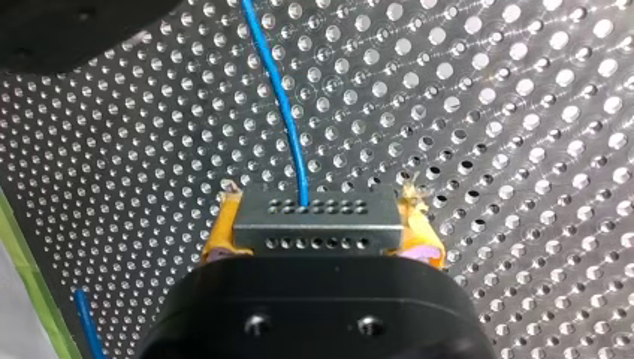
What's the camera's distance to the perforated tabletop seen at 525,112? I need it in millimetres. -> 255 millimetres, roughly.
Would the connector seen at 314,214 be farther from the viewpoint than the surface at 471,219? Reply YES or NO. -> NO.
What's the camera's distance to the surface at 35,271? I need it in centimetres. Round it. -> Maybe 50 centimetres.
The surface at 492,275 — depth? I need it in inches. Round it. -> About 12 inches from the camera.
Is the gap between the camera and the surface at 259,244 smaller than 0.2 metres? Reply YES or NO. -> YES.
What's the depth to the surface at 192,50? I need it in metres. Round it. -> Approximately 0.32 metres.
